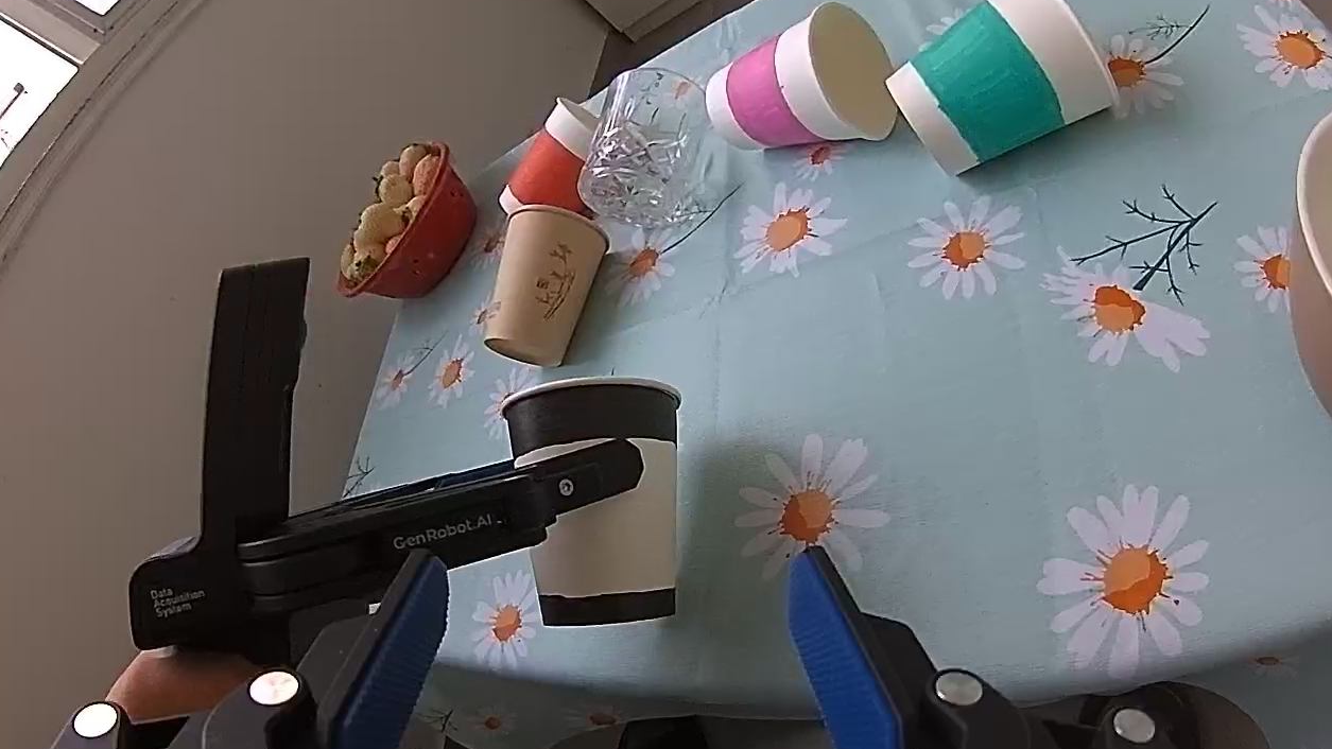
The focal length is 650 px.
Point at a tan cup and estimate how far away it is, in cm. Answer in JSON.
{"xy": [552, 253], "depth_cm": 39.2}
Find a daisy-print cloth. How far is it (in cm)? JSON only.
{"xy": [1023, 387], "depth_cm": 20.7}
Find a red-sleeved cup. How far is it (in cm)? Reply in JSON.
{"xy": [552, 167], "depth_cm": 44.4}
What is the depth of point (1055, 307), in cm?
20.8
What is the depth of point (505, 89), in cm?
127.9
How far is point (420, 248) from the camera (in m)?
0.582
